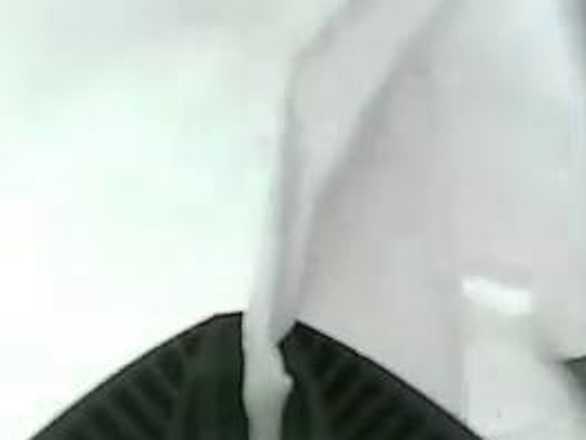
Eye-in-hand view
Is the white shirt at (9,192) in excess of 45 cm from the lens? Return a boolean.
false
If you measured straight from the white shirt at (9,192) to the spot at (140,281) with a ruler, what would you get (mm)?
37 mm
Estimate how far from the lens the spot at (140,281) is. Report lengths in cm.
22.8 cm
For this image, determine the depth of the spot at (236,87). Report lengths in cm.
21.1 cm
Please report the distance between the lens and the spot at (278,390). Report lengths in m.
0.122 m
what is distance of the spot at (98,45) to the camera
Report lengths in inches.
8.6 in
